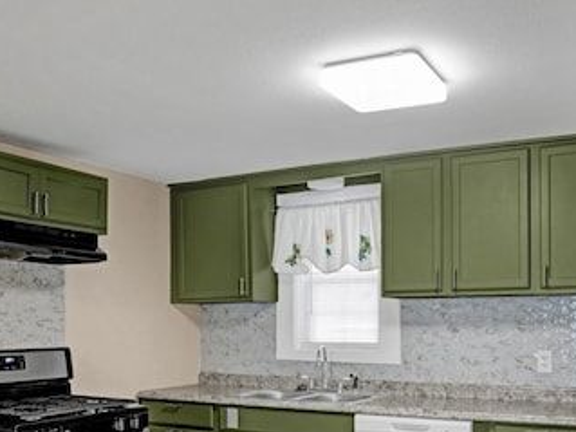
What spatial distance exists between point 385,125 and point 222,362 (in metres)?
2.27

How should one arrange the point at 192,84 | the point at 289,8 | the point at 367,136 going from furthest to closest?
the point at 367,136 → the point at 192,84 → the point at 289,8

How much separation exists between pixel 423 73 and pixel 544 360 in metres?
1.98

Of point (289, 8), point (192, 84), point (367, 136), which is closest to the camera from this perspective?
point (289, 8)

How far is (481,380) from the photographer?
4.00 m

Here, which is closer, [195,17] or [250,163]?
[195,17]

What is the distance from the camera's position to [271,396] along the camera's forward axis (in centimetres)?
443

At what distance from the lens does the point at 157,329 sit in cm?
476

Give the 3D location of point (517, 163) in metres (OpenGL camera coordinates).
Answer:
(1.22, 0.27, -3.77)

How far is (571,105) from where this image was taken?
10.4ft

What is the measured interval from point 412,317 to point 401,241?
527mm

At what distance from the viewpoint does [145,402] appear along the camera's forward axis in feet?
14.5

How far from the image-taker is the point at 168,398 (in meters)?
4.29

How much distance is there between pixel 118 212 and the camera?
4572 millimetres

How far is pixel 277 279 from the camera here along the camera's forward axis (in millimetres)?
4781

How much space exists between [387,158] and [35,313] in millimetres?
2176

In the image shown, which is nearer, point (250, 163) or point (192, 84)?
point (192, 84)

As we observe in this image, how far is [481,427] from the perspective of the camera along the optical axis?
335 cm

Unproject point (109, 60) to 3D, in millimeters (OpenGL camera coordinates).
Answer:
(-663, 568, -2753)

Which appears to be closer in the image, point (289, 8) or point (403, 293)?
point (289, 8)

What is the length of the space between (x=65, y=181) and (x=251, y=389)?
188cm

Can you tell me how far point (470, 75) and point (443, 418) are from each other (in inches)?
65.4

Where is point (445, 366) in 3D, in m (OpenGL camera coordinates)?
(0.94, -0.89, -4.12)
